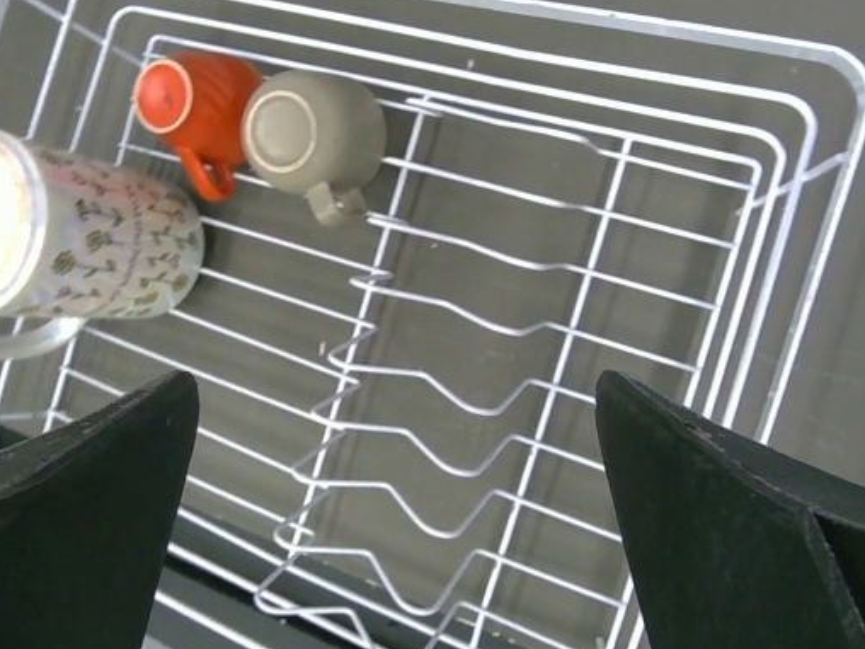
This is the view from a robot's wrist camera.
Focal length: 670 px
Question: Mirror this picture across its vertical midline: is the handle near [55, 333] now right or left of centre?
Answer: right

Question: If the photo is rotated 90 degrees clockwise, which ends up farther left: the cream mug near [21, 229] or the handle?
Answer: the handle

Question: From the camera's view, to catch the red-orange cup before it topples sideways into the cream mug, put the support on its right or left side?
Answer: left

Question: If the cream mug and the red-orange cup were packed into a tray keeping their left-to-right order from the photo, which end would the cream mug go in, right or left?
Answer: left

Question: Quick one, camera's view: which side of the handle is closer to the gripper, right or left?
Answer: right

